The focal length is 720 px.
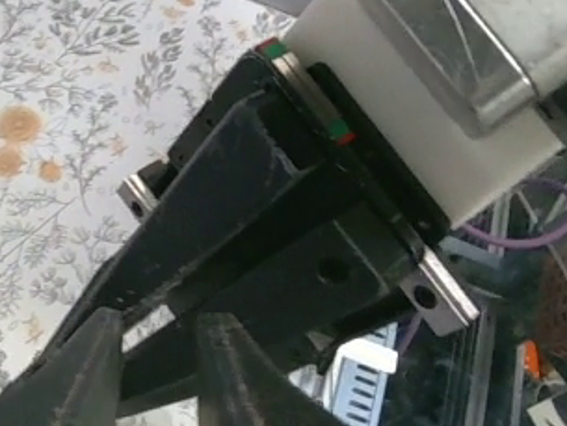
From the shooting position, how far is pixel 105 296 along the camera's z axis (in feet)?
0.580

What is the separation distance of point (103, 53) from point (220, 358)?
633 mm

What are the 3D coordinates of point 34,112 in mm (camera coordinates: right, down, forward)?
(-228, -93, 640)

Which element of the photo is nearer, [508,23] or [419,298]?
[508,23]

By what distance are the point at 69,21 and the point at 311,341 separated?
0.591m

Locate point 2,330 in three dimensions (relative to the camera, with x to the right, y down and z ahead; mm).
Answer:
(-221, 93, 543)

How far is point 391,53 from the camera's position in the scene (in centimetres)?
15.8

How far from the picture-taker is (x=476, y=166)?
6.22 inches

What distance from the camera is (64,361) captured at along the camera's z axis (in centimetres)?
10.3

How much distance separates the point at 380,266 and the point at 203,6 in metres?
0.655

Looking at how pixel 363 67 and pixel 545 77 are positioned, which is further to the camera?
pixel 363 67

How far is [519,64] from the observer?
0.117 m

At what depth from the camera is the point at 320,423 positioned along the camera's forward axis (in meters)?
0.088

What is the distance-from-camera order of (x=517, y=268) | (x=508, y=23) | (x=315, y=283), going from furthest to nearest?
(x=517, y=268) > (x=315, y=283) > (x=508, y=23)

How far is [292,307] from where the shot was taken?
6.47 inches

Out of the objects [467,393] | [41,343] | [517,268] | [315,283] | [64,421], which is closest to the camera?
[64,421]

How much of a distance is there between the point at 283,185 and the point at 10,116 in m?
0.542

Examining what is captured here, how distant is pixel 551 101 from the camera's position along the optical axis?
12.8 centimetres

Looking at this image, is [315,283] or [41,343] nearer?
[315,283]

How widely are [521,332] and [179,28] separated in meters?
0.665

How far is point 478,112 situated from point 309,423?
6.0cm

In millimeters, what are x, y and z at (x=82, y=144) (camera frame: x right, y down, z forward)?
(-183, -63, 641)

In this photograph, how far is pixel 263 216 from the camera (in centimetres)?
16.4
